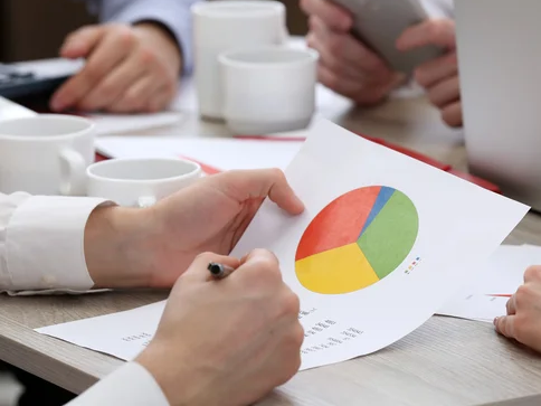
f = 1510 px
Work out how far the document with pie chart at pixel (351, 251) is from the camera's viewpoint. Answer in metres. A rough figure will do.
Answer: 1.0 m
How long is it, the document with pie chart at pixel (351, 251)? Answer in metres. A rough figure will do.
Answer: 0.3 m
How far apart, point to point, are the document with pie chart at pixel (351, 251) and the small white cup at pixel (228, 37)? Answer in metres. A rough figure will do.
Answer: 0.5 m
